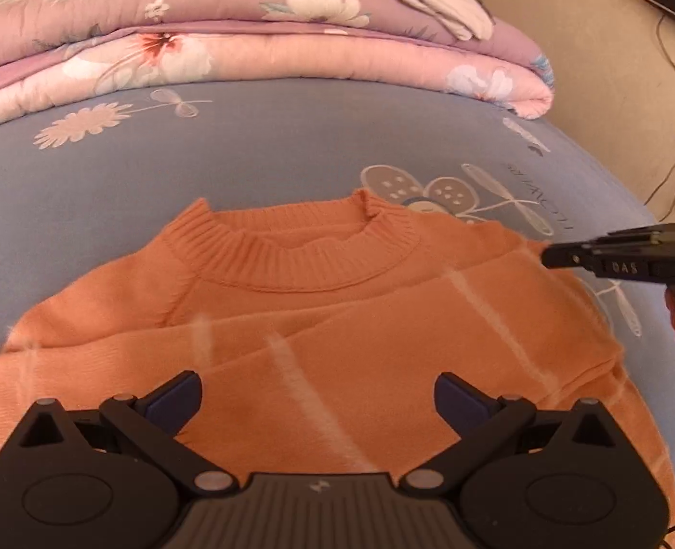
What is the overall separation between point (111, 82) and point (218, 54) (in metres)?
0.179

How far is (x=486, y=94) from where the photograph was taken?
2.289ft

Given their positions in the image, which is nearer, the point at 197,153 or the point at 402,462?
the point at 402,462

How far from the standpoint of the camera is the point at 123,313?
192mm

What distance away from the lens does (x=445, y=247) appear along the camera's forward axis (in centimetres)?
30.9

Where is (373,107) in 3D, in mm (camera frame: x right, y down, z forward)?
(58, -260, 518)

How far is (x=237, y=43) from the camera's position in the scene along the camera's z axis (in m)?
0.471

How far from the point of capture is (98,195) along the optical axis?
0.918ft

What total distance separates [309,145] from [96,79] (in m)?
0.375

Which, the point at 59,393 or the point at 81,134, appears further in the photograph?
the point at 81,134

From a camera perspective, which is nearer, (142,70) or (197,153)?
(197,153)

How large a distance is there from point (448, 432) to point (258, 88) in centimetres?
53.1

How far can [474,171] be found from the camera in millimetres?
436

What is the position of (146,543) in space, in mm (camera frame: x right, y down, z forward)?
(-27, 39, 36)

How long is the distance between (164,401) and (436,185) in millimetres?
364

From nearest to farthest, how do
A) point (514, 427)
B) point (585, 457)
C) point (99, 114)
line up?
point (585, 457)
point (514, 427)
point (99, 114)

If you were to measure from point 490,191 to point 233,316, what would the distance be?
1.132 feet

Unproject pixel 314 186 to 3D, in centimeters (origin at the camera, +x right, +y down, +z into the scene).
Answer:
(-2.2, -8.6, 34.3)

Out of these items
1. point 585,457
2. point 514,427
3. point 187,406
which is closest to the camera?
point 585,457

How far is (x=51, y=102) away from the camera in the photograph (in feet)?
1.282

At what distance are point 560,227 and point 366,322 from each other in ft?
1.103

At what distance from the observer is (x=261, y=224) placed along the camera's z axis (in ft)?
0.919

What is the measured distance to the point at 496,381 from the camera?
204mm
